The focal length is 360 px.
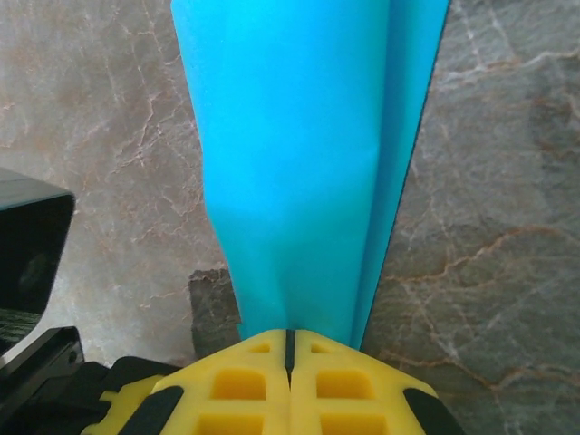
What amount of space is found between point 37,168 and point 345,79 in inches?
8.73

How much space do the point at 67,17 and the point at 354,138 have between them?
153 mm

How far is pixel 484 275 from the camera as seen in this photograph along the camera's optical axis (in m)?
0.067

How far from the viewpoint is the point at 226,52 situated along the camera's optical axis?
0.084 meters

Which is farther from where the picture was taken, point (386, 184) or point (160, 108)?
point (160, 108)

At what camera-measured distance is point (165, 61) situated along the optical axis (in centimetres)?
11.5

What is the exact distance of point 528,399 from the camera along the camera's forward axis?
66mm

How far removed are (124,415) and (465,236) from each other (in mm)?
99

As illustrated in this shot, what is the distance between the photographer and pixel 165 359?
6.21 inches

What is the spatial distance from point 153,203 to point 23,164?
15.8 centimetres

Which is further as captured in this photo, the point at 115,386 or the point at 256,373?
the point at 115,386

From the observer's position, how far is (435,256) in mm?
72

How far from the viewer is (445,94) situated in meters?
0.065

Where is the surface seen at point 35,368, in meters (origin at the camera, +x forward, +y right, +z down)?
(0.120, -0.088, 0.053)

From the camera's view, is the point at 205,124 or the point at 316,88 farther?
the point at 205,124

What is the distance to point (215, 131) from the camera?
0.091 metres

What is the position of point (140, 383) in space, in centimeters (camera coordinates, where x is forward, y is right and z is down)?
(11.0, -4.8, 5.3)

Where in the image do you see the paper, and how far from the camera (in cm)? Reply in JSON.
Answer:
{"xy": [299, 136], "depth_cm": 7.5}
